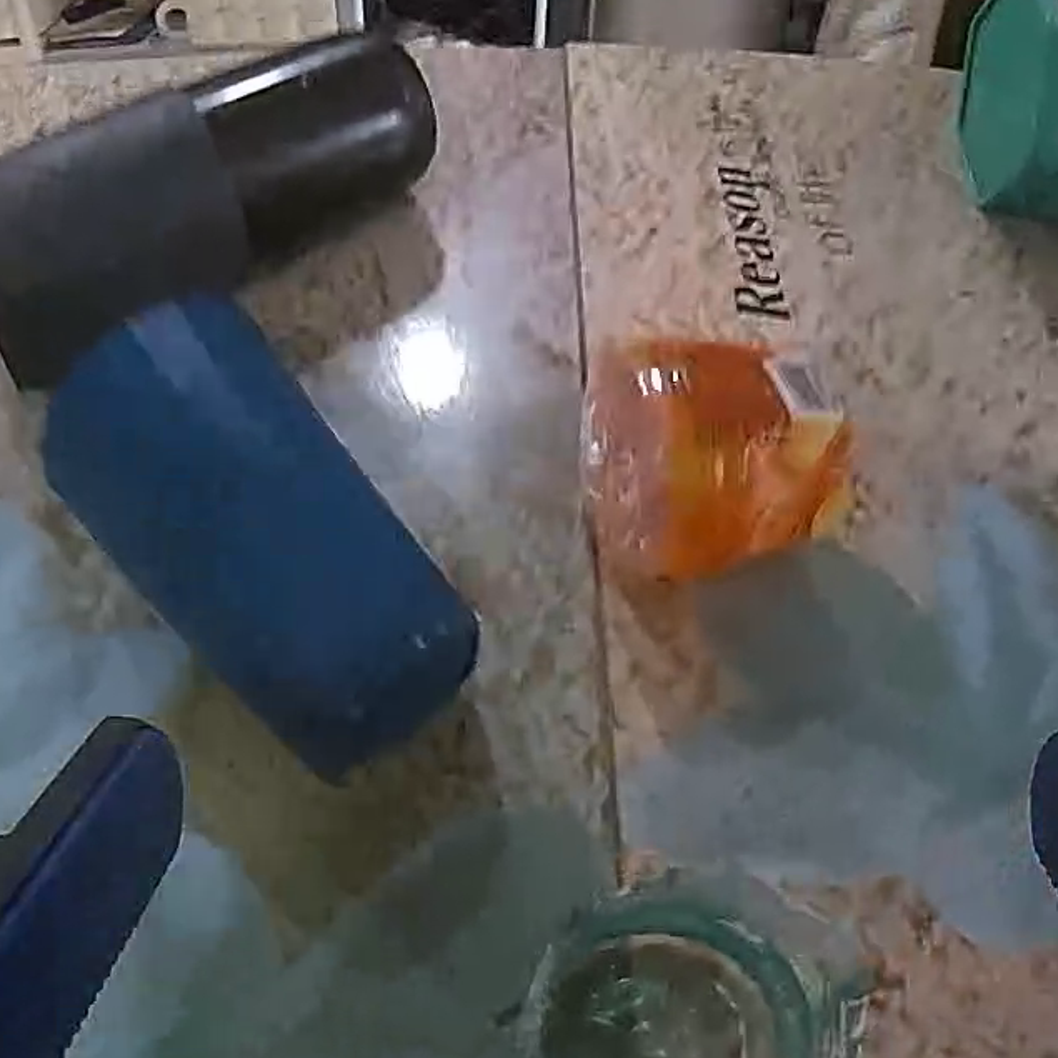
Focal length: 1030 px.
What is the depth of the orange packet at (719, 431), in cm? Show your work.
Physical size ≈ 6.2 cm
Edge pixels: (719, 339), (719, 573)
Size in pixels = 573 - 339 = 234 px
Distance = focal length * physical size / size in pixels = 1030 * 6.2 / 234 = 27.3 cm
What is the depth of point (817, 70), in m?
0.477
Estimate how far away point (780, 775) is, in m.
0.263
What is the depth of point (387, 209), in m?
0.386
